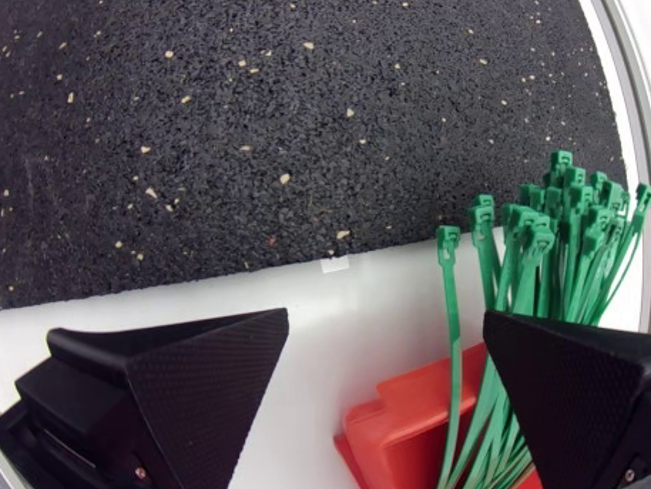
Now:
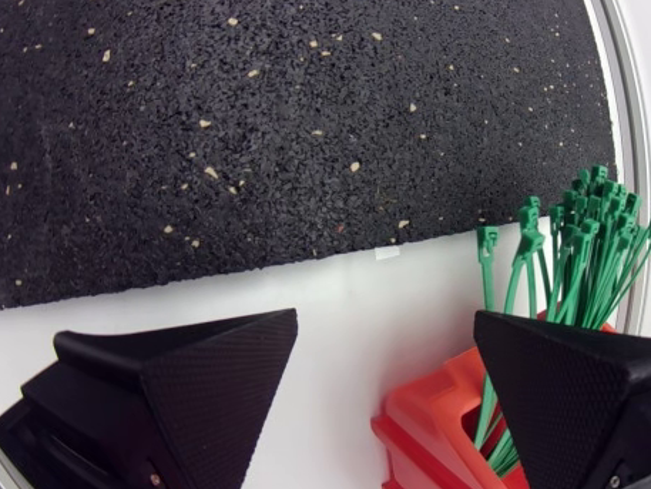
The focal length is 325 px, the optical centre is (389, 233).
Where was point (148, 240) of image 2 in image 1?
[104, 254]
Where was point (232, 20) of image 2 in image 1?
[169, 53]
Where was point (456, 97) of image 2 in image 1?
[404, 97]
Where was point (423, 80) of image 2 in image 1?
[362, 83]
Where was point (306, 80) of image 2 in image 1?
[235, 99]
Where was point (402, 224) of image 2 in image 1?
[341, 235]
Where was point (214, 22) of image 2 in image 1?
[153, 57]
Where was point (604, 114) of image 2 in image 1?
[605, 105]
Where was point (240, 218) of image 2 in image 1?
[176, 234]
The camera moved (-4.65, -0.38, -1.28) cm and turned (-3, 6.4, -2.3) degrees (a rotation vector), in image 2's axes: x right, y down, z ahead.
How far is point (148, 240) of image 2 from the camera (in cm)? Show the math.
In image 1: (104, 254)
Lens distortion: too large to triangulate
Depth ≈ 10.3 cm
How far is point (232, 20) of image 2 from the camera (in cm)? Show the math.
In image 1: (169, 53)
Lens distortion: too large to triangulate
Depth ≈ 10.9 cm
